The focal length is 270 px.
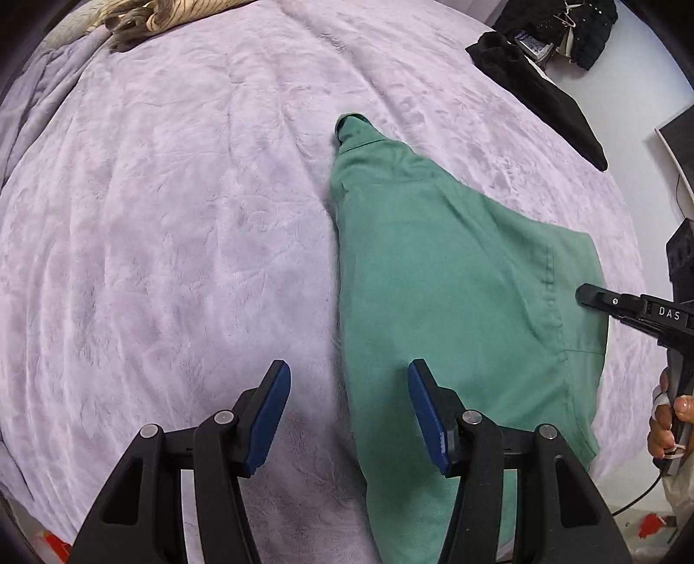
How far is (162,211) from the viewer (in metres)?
0.182

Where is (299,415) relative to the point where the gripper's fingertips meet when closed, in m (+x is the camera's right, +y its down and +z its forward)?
(-0.032, 0.046, 0.037)

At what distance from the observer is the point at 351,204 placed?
195 mm

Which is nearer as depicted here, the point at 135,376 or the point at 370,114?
the point at 135,376

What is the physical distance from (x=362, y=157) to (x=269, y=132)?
10.2cm

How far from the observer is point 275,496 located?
0.482ft

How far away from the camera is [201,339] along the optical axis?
165mm

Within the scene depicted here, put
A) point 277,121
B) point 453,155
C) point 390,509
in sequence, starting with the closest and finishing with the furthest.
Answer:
point 390,509 < point 277,121 < point 453,155

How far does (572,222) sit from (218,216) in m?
0.491

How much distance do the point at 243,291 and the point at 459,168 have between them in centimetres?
26.0

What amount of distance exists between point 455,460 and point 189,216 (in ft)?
0.767

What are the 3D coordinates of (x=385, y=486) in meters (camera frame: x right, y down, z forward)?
(0.025, 0.122, 0.139)

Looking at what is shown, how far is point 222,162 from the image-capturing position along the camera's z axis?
206 mm

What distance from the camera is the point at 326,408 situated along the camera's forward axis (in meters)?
0.172

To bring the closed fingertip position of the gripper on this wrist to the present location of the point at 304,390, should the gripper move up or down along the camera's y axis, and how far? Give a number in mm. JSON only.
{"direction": "down", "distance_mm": 29}

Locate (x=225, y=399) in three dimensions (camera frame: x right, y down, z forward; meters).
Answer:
(-0.082, 0.070, 0.159)

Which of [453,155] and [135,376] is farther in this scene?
[453,155]

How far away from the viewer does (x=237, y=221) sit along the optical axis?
197 mm

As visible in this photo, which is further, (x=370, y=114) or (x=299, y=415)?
(x=370, y=114)

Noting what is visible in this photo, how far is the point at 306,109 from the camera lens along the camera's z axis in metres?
0.236

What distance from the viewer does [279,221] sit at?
8.03 inches

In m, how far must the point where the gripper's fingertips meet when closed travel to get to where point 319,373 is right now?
0.055

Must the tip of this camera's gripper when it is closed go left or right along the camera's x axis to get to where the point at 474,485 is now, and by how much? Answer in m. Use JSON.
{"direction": "right", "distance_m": 0.032}

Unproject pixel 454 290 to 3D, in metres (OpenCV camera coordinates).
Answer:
(0.075, -0.003, 0.178)

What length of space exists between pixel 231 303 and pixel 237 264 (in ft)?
0.101

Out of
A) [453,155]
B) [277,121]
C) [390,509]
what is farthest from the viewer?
[453,155]

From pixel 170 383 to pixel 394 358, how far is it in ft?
0.503
